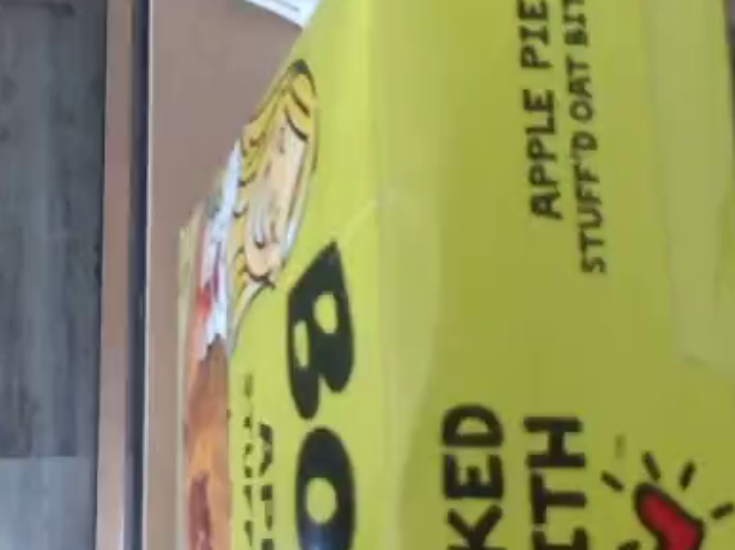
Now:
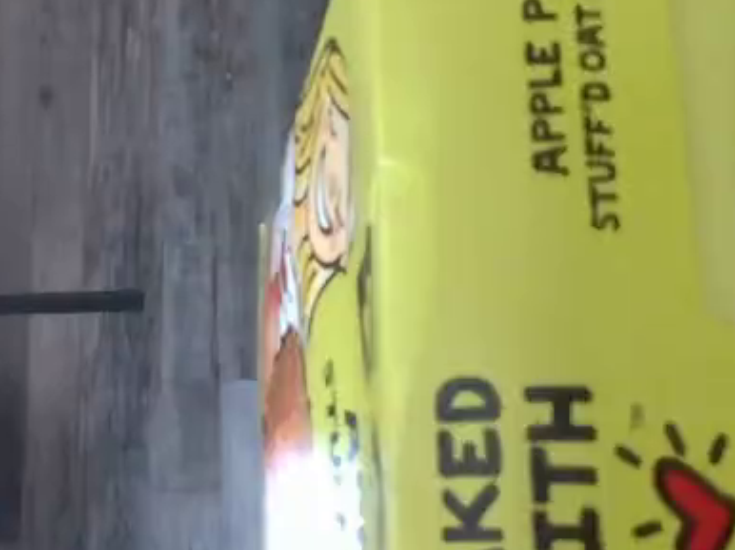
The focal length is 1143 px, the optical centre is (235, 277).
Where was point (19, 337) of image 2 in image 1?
out of view
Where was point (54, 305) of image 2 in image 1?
out of view
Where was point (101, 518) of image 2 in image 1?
out of view
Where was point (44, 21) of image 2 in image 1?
out of view
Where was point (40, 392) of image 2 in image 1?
out of view
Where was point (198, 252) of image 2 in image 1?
out of view
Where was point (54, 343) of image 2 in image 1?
out of view
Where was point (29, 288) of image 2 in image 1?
out of view
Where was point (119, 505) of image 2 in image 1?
out of view
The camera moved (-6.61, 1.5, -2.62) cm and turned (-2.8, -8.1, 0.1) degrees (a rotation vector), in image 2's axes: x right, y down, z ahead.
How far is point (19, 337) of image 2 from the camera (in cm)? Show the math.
Same point in image 1: out of view, so can't triangulate
Depth ≈ 103.7 cm
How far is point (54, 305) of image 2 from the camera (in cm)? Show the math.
Same point in image 1: out of view, so can't triangulate
Depth ≈ 104.2 cm
